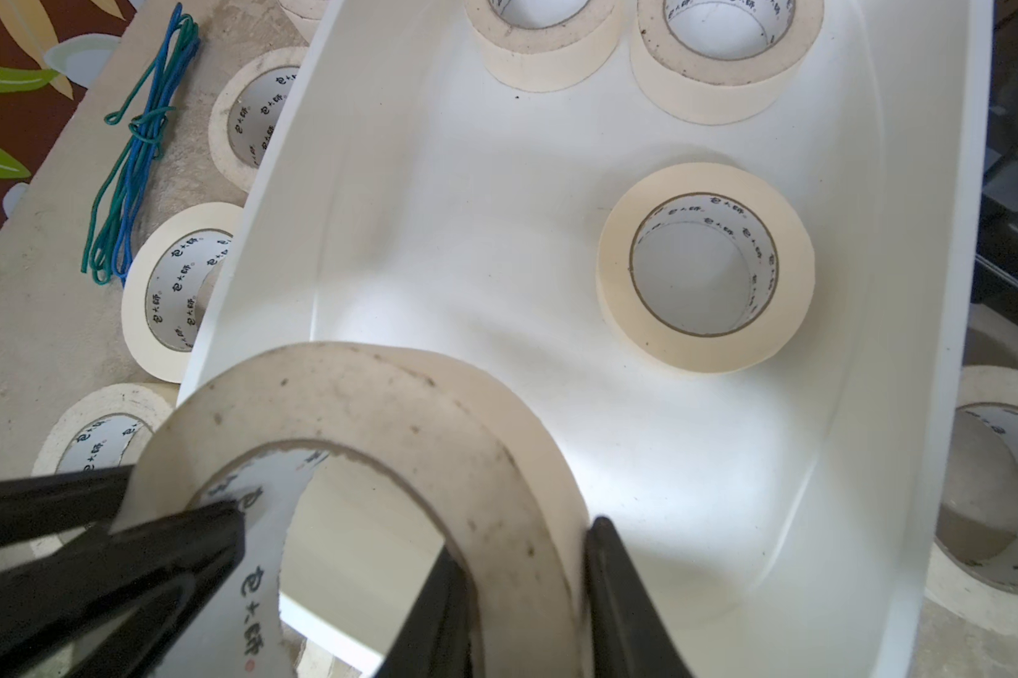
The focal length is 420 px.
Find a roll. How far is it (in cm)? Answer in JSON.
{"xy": [731, 5], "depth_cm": 30.6}
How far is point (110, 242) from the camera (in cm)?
32.8
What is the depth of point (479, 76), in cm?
32.2
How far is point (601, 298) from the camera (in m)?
0.244
